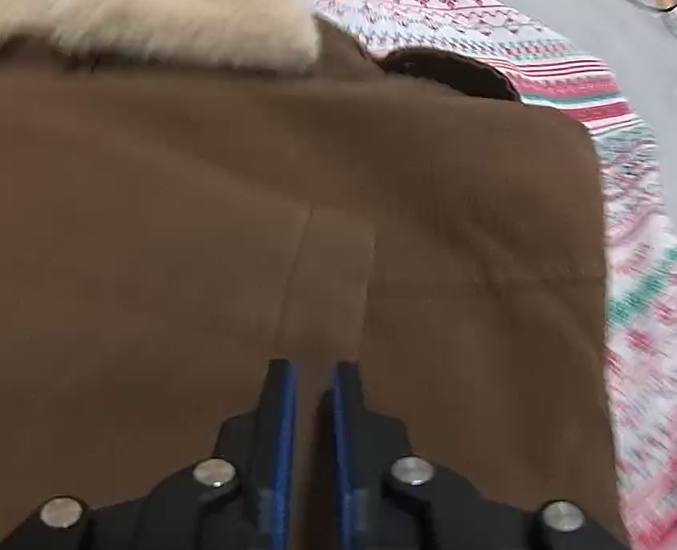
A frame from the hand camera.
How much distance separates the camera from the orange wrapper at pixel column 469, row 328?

no orange wrapper in view

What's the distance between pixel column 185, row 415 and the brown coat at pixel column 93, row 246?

0.061 m

